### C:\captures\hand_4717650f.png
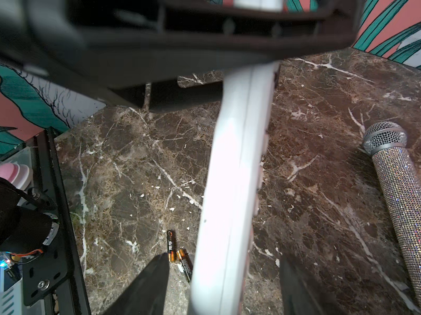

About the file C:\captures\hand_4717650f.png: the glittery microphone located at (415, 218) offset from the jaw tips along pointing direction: 3.7 in
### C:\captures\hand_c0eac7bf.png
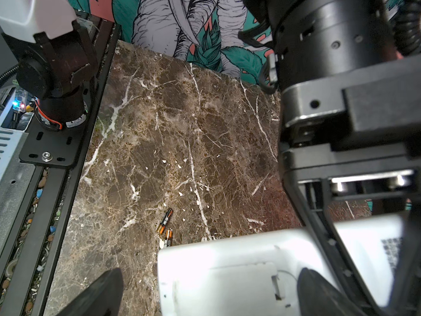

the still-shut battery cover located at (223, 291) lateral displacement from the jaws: 0.4 in right
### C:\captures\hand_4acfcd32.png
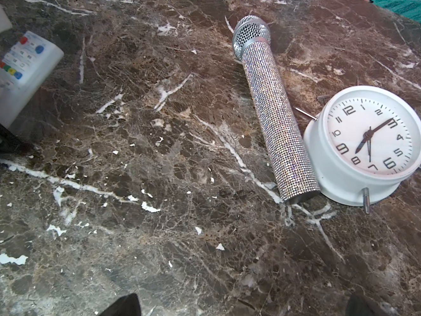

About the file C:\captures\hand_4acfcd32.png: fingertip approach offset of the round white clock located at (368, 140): 5.8 in
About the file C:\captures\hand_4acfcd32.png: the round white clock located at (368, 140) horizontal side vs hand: right
